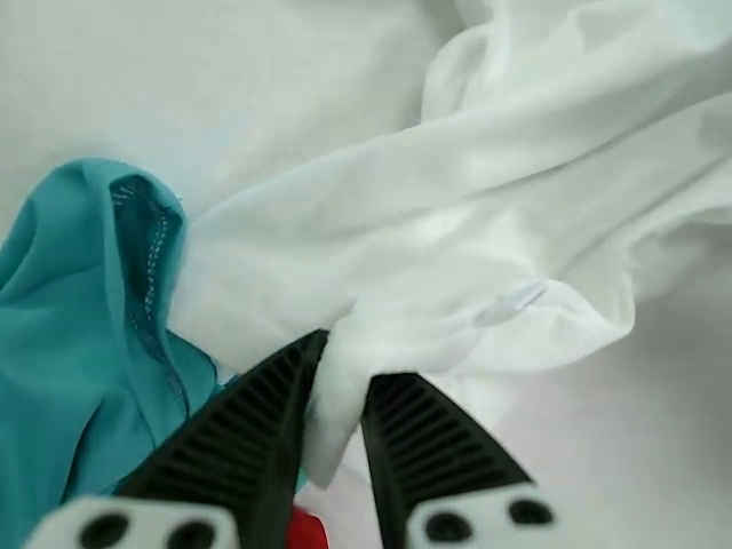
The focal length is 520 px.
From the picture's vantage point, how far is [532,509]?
2.99 inches

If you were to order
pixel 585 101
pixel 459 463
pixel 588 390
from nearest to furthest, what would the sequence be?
pixel 459 463
pixel 585 101
pixel 588 390

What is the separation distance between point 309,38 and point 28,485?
17.0 cm

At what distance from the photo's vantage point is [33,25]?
149 mm

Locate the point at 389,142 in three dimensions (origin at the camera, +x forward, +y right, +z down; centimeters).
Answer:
(15.1, 0.6, -3.8)

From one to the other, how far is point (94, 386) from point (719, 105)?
0.21 metres

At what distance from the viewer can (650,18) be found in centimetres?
14.1

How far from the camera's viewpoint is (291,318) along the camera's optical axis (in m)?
0.16

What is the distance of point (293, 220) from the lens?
15.8 cm

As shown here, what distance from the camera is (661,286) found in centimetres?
17.6

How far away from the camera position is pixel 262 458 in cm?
8.8

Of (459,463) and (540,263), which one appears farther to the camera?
(540,263)

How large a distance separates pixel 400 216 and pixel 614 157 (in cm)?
6.7

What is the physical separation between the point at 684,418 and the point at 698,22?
14.5cm

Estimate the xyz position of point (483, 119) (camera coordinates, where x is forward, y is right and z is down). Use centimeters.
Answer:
(14.6, 3.3, -4.3)

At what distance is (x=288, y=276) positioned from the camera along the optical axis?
0.536ft

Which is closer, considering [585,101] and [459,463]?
[459,463]

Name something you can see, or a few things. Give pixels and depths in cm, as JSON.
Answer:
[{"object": "teal shirt", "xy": [79, 343], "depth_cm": 16.7}]
